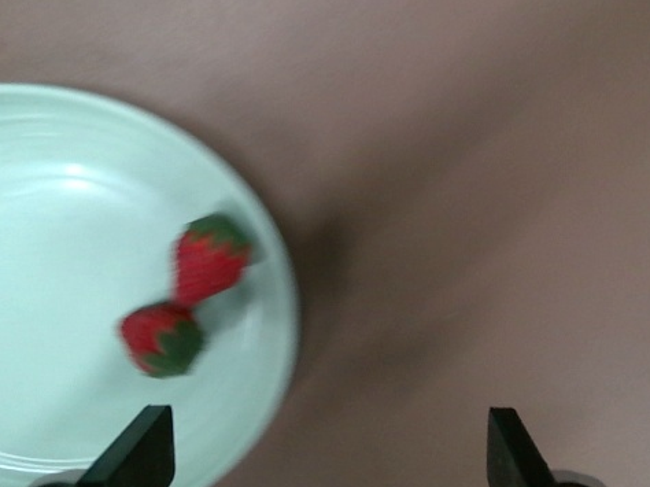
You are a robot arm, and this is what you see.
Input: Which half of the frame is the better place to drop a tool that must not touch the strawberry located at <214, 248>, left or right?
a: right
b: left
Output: a
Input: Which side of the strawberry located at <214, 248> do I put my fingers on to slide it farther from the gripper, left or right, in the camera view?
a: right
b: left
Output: a
